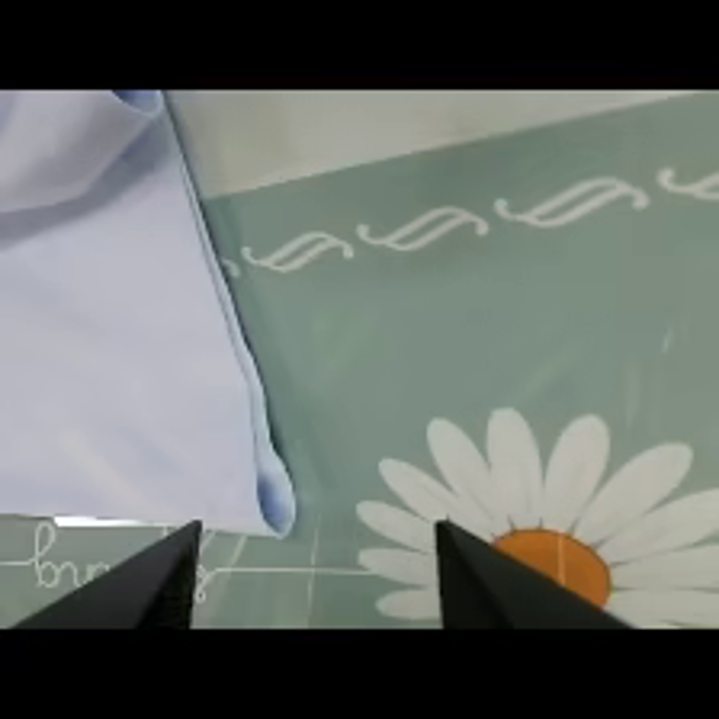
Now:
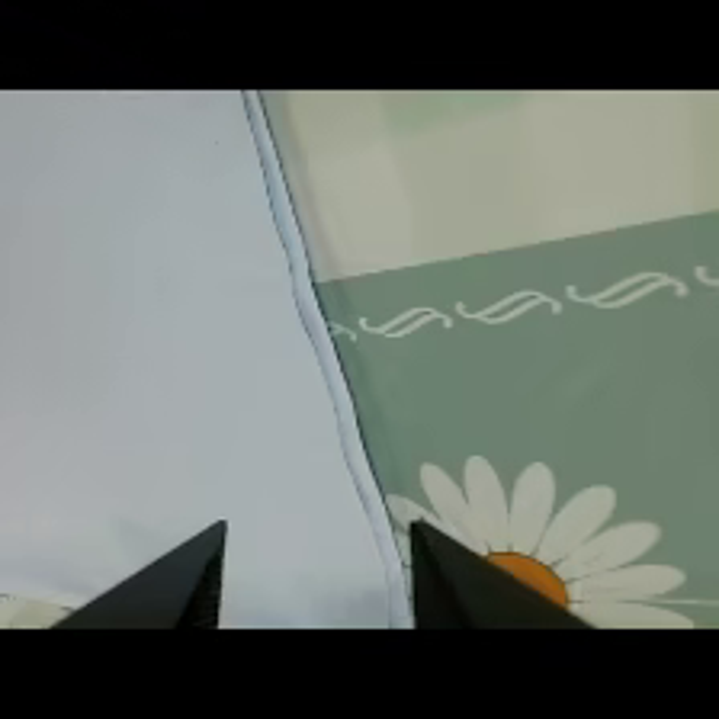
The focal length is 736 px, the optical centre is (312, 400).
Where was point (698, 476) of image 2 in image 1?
out of view
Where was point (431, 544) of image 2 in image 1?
on the gripper
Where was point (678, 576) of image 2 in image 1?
out of view
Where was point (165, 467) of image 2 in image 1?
[99, 432]
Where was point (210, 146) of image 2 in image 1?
out of view
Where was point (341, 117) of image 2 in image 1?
out of view
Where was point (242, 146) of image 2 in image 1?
out of view
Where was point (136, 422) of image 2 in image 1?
[60, 375]
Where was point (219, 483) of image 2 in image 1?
[169, 451]
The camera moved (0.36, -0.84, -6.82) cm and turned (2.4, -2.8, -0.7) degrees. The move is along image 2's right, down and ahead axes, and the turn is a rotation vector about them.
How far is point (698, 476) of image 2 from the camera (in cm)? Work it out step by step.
Same point in image 1: out of view, so can't triangulate
Depth ≈ 23.4 cm
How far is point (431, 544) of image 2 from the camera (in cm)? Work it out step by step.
Same point in image 1: it moves with the camera, so can't triangulate
Depth ≈ 17.7 cm
